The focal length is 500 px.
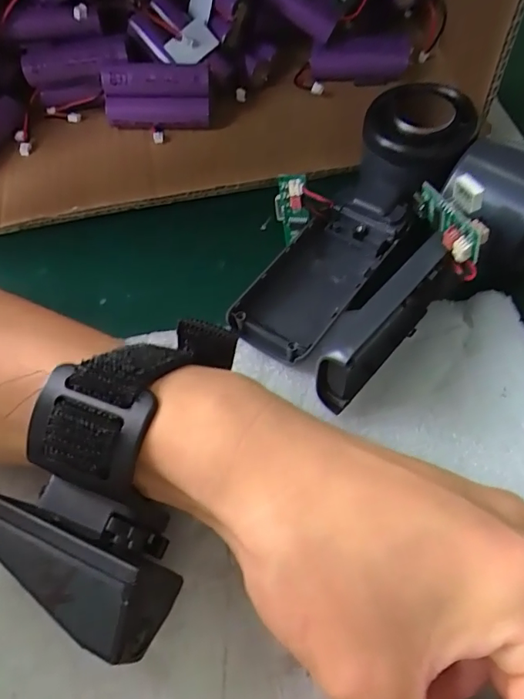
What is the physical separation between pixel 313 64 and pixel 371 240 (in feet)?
0.542

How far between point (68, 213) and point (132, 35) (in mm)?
128

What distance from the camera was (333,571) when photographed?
12.1cm

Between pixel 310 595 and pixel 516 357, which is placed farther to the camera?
pixel 516 357

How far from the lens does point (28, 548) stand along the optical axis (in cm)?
16.1

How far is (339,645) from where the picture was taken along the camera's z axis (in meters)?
0.122

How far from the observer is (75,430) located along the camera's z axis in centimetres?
14.0

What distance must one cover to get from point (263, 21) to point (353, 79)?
70 millimetres

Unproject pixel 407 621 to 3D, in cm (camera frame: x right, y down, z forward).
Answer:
(3.5, 6.5, 12.0)

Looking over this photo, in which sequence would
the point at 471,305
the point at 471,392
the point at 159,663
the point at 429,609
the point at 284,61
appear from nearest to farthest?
the point at 429,609, the point at 159,663, the point at 471,392, the point at 471,305, the point at 284,61

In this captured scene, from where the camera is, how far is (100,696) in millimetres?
165

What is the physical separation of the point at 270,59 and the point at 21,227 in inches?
7.93

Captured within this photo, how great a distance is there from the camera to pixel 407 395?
0.216 m

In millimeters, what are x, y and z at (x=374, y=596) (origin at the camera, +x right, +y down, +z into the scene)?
(27, 59, 120)

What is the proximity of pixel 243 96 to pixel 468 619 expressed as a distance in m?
0.324

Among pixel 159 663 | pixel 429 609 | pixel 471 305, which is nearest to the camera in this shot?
pixel 429 609

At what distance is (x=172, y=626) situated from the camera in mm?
175

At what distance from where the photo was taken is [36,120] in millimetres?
334

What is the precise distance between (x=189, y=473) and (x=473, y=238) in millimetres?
132

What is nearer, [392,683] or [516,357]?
[392,683]

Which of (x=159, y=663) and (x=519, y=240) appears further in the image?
(x=519, y=240)

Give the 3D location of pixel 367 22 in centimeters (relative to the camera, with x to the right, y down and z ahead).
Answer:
(7.3, -22.7, 34.7)

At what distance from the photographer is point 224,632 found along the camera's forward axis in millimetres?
174
